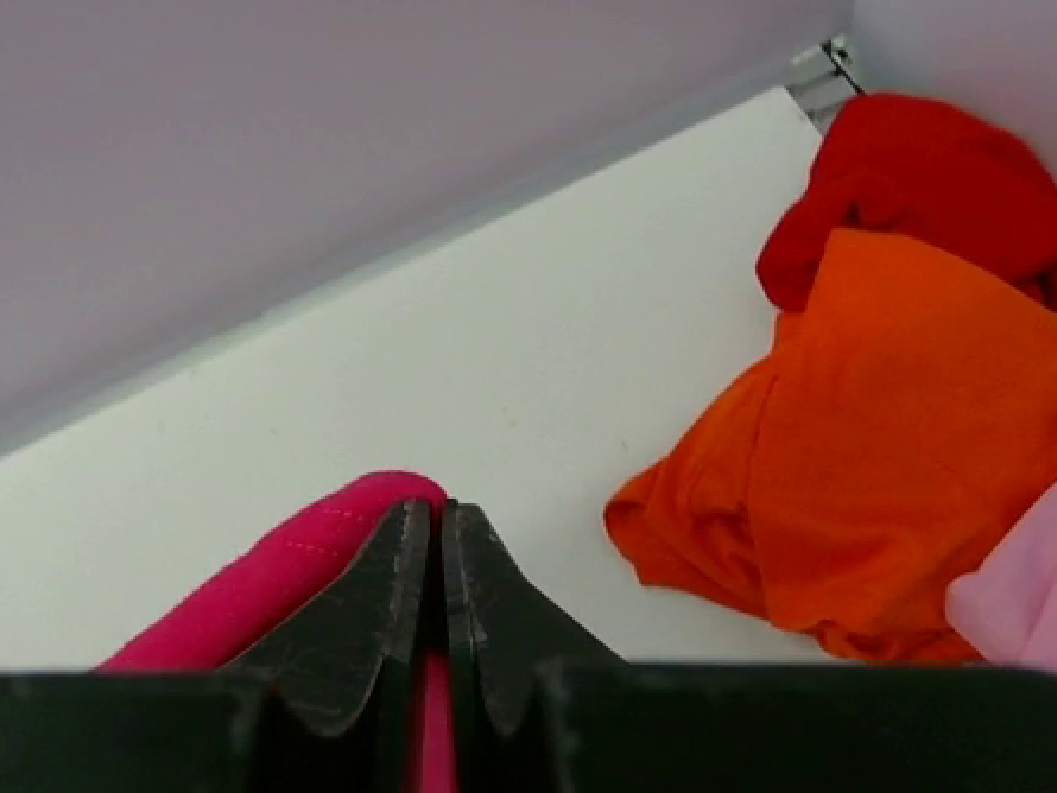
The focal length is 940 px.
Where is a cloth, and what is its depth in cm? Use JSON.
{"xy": [913, 407], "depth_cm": 46.1}
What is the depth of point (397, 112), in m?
0.64
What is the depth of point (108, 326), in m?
0.72
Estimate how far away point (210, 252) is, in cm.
69.2
